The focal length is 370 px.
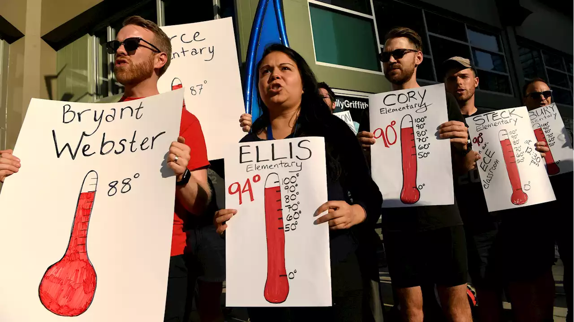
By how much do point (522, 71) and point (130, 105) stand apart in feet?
37.7

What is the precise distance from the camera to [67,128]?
1.27m

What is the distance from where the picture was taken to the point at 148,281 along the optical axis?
1.04 m

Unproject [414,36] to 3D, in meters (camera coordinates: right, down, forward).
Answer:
(0.67, -0.66, 1.94)

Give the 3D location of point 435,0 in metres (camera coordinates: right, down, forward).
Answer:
(3.34, -3.62, 8.30)

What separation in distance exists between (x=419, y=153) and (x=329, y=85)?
16.4 feet

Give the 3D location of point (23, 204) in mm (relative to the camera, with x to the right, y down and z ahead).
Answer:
(-830, 137, 1158)

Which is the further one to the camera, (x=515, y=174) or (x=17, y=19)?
(x=17, y=19)

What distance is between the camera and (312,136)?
1235mm

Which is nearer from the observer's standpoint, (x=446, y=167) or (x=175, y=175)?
(x=175, y=175)

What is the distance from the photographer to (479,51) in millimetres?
9586

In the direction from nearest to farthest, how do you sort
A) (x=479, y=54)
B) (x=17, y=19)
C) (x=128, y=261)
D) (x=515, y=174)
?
(x=128, y=261)
(x=515, y=174)
(x=17, y=19)
(x=479, y=54)

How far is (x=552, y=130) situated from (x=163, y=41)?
246cm

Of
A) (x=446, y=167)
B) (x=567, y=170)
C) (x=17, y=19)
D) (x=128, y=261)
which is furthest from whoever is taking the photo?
(x=17, y=19)

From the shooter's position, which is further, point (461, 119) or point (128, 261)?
point (461, 119)

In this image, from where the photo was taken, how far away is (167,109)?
4.01 ft

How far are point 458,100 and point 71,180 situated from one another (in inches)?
86.5

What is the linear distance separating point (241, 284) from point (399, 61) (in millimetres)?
1383

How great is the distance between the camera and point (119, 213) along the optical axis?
1134 millimetres

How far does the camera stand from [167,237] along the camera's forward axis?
107 cm

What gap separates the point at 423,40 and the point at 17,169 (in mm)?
8689

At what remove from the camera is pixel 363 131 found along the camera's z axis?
1.73m

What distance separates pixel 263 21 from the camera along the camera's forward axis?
14.3 feet
